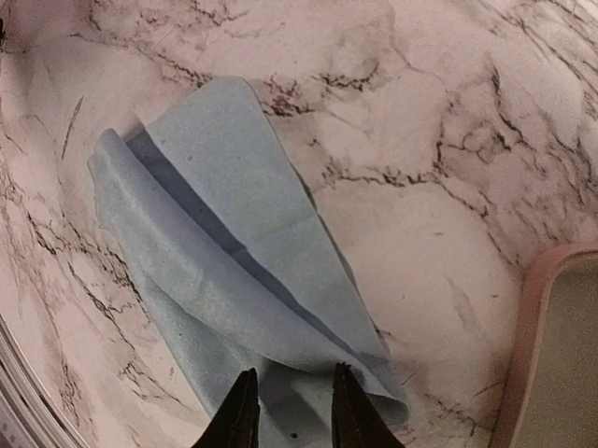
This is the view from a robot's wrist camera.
Say which is nearer to the lens: the spot at (290, 128) or the spot at (71, 334).
the spot at (290, 128)
Give me the depth of the spot at (486, 125).
about 0.086 m
distance the spot at (290, 128) and the spot at (275, 235)
about 0.034 m
How far apart are the spot at (486, 125) and the spot at (92, 292) in real space, point to point?
about 0.158 m
